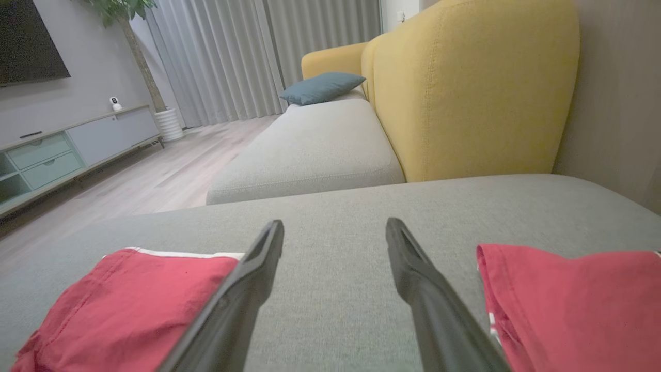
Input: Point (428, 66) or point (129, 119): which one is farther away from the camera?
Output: point (129, 119)
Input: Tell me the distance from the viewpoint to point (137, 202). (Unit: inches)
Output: 63.5
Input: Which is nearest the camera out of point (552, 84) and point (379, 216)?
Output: point (379, 216)
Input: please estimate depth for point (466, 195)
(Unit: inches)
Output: 15.8
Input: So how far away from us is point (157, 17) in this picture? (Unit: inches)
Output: 125.7
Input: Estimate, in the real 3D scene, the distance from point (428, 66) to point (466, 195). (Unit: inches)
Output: 10.7
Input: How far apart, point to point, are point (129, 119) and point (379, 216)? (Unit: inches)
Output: 122.4
